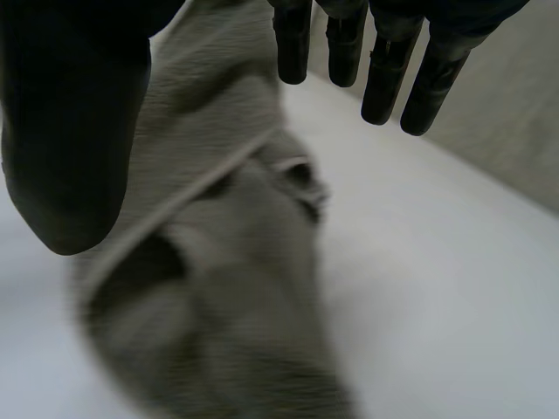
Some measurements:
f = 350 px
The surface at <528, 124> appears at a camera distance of 59.8 centimetres.
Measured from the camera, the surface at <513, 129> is 61.7 centimetres away.
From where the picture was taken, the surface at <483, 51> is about 63.2 centimetres away.
